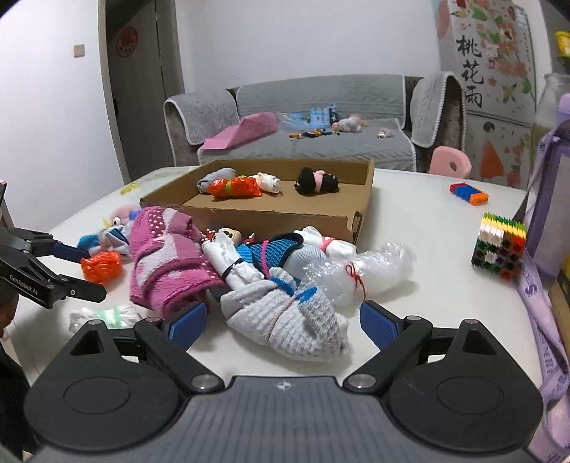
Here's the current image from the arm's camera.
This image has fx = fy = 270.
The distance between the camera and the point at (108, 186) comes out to 144 cm.
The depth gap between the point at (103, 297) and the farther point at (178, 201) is 23 cm.
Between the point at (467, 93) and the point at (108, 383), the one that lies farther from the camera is the point at (467, 93).
